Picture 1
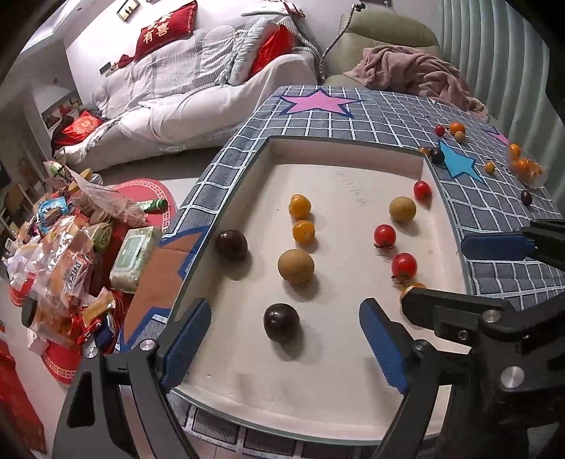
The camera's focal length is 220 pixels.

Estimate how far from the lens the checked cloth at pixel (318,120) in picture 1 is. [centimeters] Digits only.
36.5

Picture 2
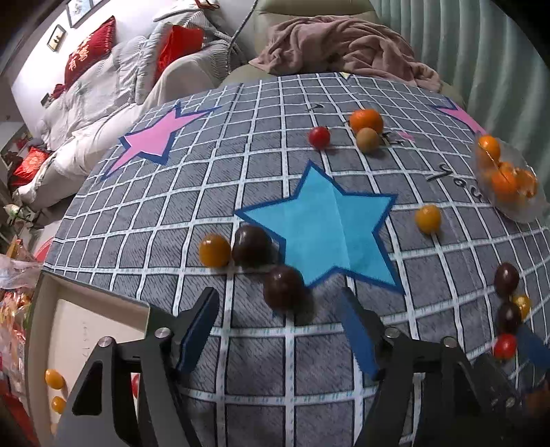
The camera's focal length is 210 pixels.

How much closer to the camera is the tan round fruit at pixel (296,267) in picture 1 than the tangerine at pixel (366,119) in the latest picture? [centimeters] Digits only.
3.1

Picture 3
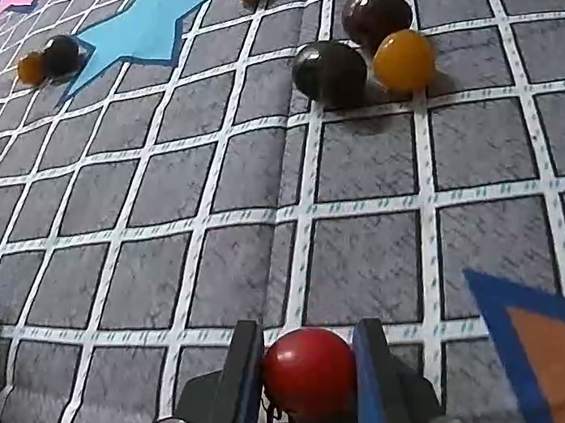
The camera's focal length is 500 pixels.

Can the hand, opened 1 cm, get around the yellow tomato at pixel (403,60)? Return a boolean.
False

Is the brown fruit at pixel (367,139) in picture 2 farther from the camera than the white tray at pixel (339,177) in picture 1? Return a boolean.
False

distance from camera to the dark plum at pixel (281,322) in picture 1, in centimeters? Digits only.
13.3

